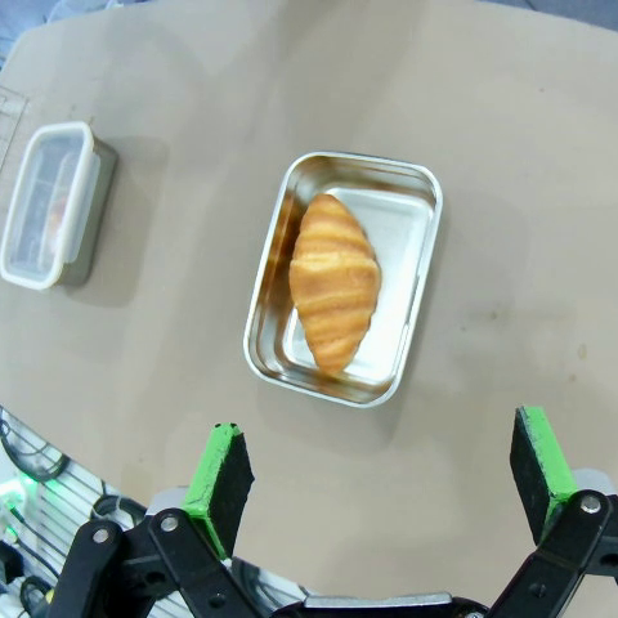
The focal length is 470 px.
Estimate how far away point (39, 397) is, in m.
0.485
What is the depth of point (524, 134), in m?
0.368
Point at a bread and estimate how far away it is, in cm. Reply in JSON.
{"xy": [335, 277], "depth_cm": 35.2}
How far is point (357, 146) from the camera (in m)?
0.401
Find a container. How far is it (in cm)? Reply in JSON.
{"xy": [66, 170], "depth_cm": 48.8}
